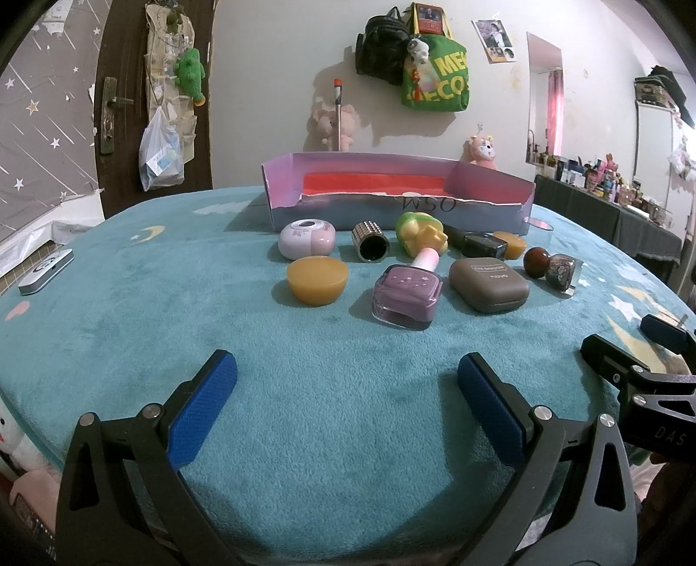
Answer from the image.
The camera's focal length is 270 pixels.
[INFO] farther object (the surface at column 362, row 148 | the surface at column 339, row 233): surface at column 362, row 148
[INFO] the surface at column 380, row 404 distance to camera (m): 0.10
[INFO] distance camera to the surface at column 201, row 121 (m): 1.03
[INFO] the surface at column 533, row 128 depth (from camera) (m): 3.16
